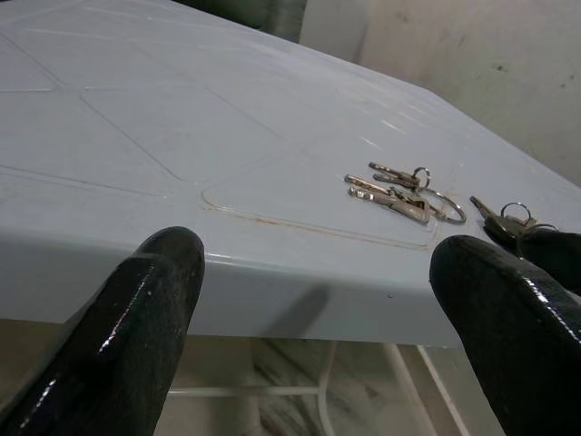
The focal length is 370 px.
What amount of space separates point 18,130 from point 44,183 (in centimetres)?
4.6

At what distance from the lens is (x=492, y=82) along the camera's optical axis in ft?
3.317

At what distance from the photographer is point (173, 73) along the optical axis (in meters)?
0.329

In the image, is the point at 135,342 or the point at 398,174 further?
the point at 398,174

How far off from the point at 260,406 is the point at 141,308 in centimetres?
94.2

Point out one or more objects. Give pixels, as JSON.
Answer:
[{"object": "ring keys", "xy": [398, 196]}]

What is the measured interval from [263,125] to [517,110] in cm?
88.7

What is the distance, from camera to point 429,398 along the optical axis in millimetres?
1021

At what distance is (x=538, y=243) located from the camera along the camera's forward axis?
24.4 centimetres

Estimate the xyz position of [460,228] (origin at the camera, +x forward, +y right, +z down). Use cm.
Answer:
(25.3, 11.1, 0.8)

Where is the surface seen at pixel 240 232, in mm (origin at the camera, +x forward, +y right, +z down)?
(161, -25, 7)

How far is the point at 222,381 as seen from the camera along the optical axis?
2.926 feet

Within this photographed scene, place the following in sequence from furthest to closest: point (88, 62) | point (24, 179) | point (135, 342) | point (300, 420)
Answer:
point (300, 420) → point (88, 62) → point (24, 179) → point (135, 342)

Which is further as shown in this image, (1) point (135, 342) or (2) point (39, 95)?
(2) point (39, 95)

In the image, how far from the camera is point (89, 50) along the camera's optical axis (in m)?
0.302

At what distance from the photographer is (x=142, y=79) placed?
0.937 ft

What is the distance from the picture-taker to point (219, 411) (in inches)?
33.53

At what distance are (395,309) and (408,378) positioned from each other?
1.070 meters
